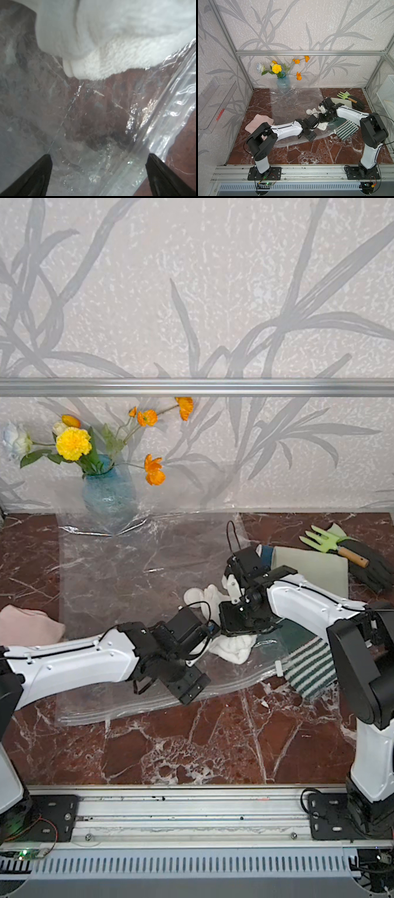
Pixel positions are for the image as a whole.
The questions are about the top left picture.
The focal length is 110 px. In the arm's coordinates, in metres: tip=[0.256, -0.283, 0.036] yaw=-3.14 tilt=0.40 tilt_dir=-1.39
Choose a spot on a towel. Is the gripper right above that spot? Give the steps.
Towel: at (112, 42)
Spot straight below the gripper: (100, 145)
Offset right in the picture ≈ 0.009 m
Offset up in the picture ≈ 0.078 m
Picture right, in the arm's axes = (cos(yaw), sin(yaw)) = (cos(-3.14), sin(-3.14)) = (-1.000, -0.002)
Picture up, in the arm's axes = (-sin(yaw), cos(yaw)) = (0.002, -1.000)
Move = offset right * picture right + offset up * picture up = 0.009 * (-1.000, -0.002) + 0.078 * (0.002, -1.000) = (-0.009, -0.078) m
Target = tip + move = (0.256, -0.283) + (-0.009, -0.078) = (0.247, -0.361) m
Distance to move = sqrt((-0.009)^2 + (-0.078)^2) = 0.079 m
Lined up (within 0.02 m)? 0.079 >= 0.02, so no
